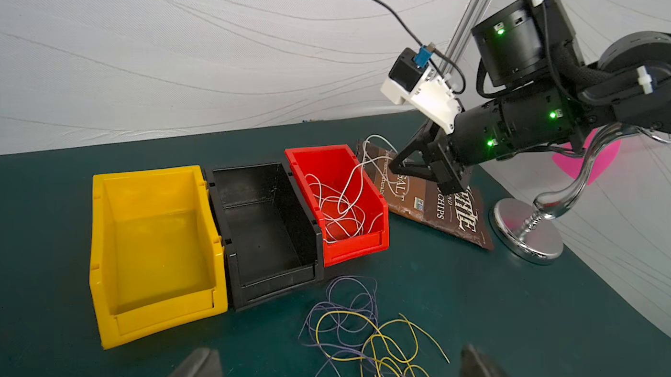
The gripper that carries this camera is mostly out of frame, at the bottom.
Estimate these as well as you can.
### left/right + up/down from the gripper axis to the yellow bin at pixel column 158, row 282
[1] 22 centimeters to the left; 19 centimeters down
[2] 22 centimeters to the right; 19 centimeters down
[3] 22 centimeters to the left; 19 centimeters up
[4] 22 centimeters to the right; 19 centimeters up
1

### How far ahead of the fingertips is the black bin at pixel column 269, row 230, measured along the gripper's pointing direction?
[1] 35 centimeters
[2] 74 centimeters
1

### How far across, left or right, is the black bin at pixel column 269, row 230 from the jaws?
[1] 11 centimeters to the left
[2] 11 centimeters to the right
1

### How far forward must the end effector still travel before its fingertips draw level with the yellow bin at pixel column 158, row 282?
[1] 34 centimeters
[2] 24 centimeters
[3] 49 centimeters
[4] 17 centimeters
2

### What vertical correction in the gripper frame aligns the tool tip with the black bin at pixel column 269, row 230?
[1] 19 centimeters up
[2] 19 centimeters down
2

